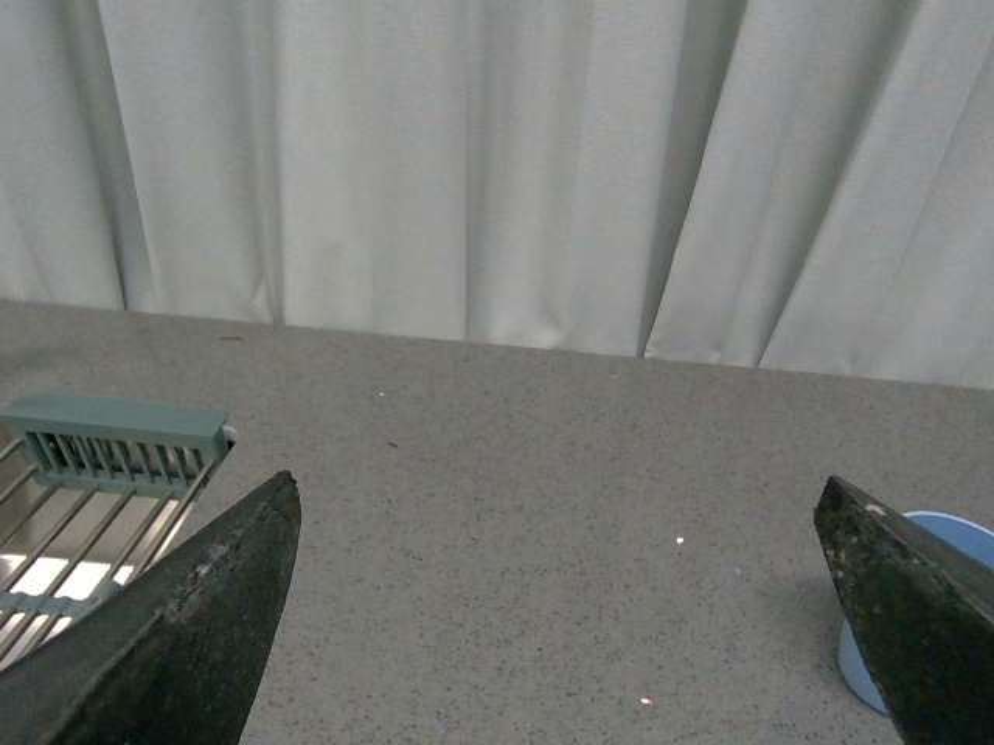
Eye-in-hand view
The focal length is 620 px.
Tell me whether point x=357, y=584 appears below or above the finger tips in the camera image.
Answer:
below
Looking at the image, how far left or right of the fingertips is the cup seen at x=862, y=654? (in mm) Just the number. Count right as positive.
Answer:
43
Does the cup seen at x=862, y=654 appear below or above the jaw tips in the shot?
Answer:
below
